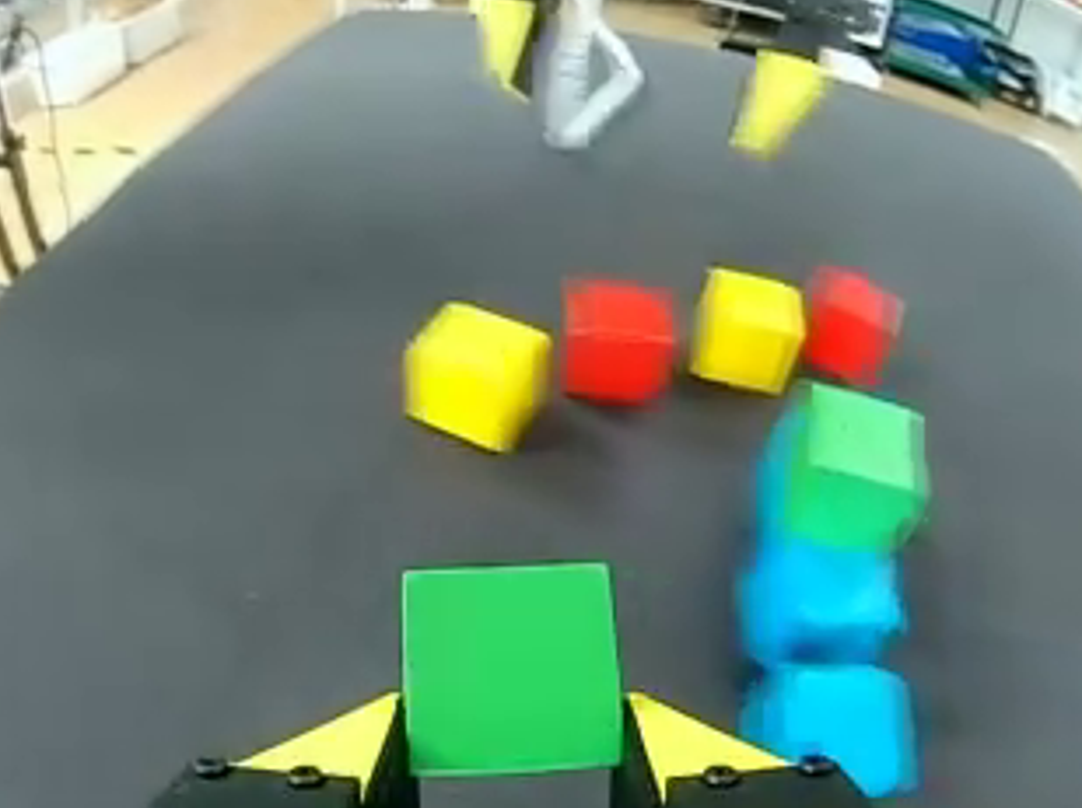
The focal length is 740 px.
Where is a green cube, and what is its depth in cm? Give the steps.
Location: (505, 645)
Opposite edges: (402, 674), (616, 666)
Apparent span = √((616 − 402)² + (674 − 666)²) = 214 px
Physical span ≈ 2.9 cm
Distance = focal length × physical span ÷ apparent span = 740 × 2.9 ÷ 214 = 10.0 cm
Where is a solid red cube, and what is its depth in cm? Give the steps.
Location: (614, 323)
Opposite edges: (616, 400), (621, 284)
Apparent span = √((621 − 616)² + (400 − 284)²) = 116 px
Physical span ≈ 4.0 cm
Distance = focal length × physical span ÷ apparent span = 740 × 4.0 ÷ 116 = 25.5 cm
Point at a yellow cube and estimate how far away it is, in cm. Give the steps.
Location: (474, 372)
Opposite edges: (452, 431), (497, 317)
Apparent span = √((497 − 452)² + (431 − 317)²) = 123 px
Physical span ≈ 3.9 cm
Distance = focal length × physical span ÷ apparent span = 740 × 3.9 ÷ 123 = 23.5 cm
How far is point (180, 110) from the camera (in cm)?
207.9
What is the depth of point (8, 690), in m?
0.159
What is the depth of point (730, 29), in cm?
311.5
